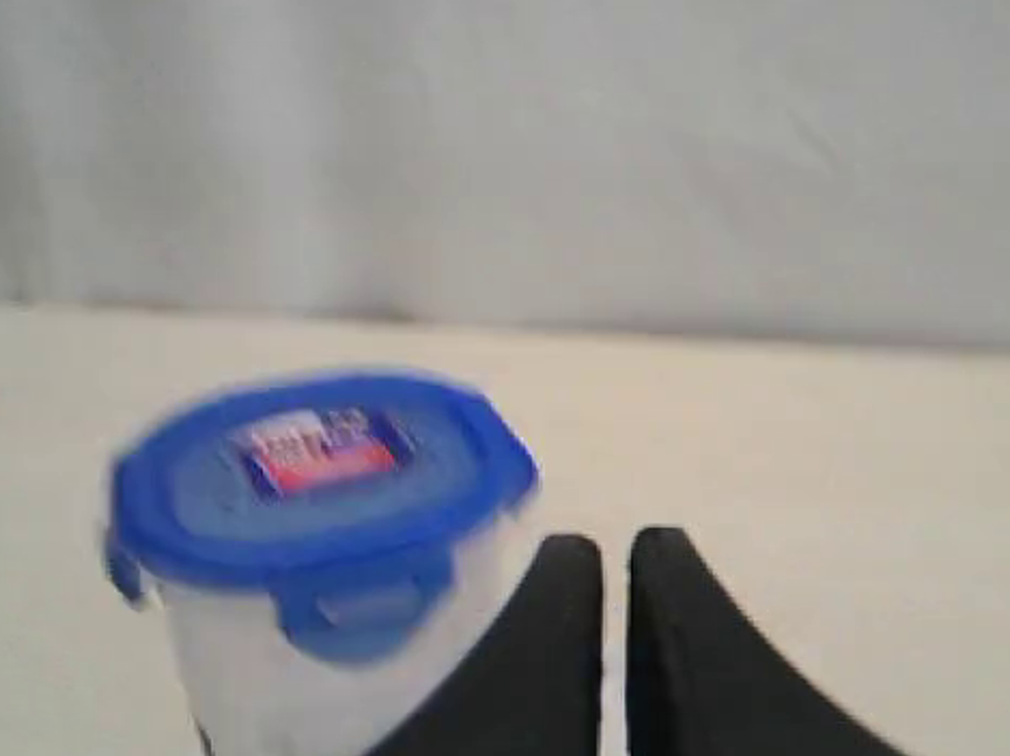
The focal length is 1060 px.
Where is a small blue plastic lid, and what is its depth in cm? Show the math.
Pixel: (324, 494)
Edges: (113, 492), (482, 524)
Apparent size = √((482 − 113)² + (524 − 492)²) = 370 px
True size ≈ 7.2 cm
Distance = focal length × true size / apparent size = 1060 × 7.2 / 370 = 20.6 cm
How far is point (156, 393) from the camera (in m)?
0.647
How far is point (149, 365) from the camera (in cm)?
68.2
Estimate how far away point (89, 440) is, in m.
0.592
